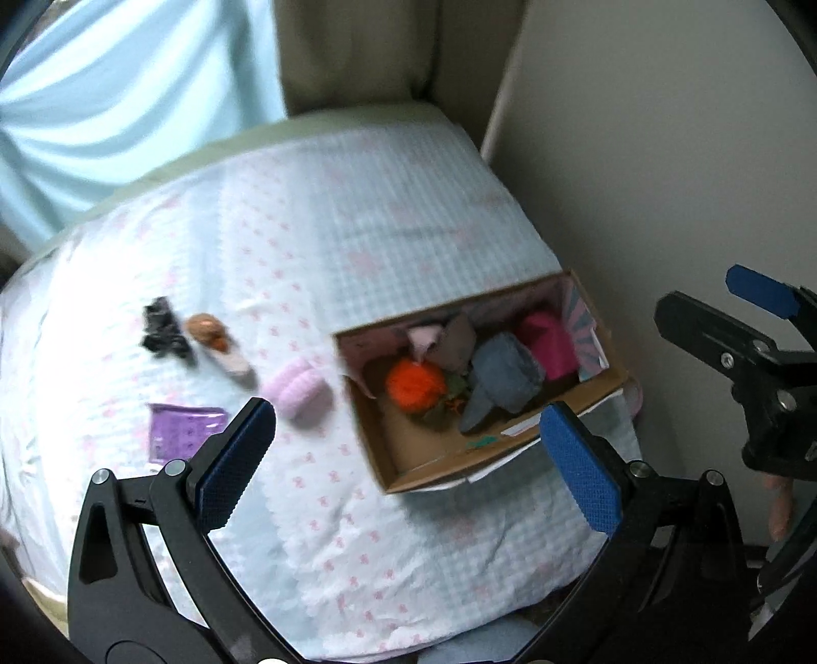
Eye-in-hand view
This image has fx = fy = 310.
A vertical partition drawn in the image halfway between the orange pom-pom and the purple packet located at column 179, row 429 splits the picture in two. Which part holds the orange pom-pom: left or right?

Right

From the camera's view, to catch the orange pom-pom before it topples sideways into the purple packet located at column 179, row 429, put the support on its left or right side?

Left

